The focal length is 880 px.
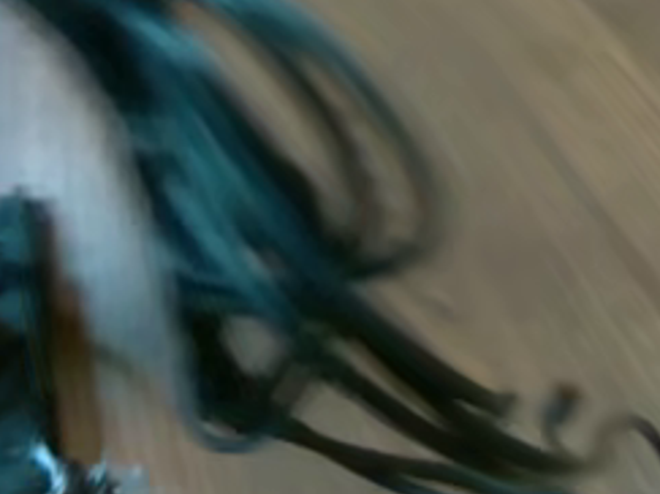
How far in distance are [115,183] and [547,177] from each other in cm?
28.7

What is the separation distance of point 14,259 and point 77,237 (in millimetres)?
51

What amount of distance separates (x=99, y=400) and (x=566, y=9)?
355 mm

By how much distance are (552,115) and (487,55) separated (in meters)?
0.077

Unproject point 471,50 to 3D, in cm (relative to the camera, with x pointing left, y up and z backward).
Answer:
(-9.1, 12.6, -55.6)

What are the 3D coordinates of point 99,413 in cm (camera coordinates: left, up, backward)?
(11.2, -8.4, -49.2)

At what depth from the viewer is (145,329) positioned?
0.516 meters

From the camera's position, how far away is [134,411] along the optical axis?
19.02 inches

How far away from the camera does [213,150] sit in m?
0.158

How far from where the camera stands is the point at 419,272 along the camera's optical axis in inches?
18.18

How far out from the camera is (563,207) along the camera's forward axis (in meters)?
0.450

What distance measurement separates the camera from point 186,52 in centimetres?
15.6

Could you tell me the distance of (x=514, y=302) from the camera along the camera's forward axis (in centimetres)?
42.5

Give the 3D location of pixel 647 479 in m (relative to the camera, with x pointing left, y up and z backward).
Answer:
(-0.129, -0.096, -0.347)

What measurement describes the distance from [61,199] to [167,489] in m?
0.247

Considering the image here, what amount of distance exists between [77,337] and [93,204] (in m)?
0.103

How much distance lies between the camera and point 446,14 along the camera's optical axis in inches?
23.24

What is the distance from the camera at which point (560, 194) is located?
1.495 feet
